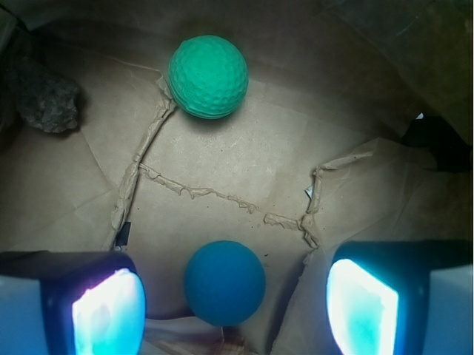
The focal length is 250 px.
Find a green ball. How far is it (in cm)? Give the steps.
Location: (208, 72)
Endpoints: (208, 35), (208, 118)
Span in pixels = 118 - 35 = 83 px
Physical span ≈ 3.9 cm
Depth = focal length · physical span / span in pixels = 250 · 3.9 / 83 = 11.7 cm
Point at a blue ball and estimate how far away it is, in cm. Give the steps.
Location: (224, 275)
Endpoints: (224, 241), (224, 325)
Span in pixels = 325 - 241 = 84 px
Physical span ≈ 4.0 cm
Depth = focal length · physical span / span in pixels = 250 · 4.0 / 84 = 11.9 cm
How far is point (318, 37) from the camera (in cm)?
12.1
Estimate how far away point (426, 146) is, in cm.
13.1
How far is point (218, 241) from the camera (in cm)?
13.1
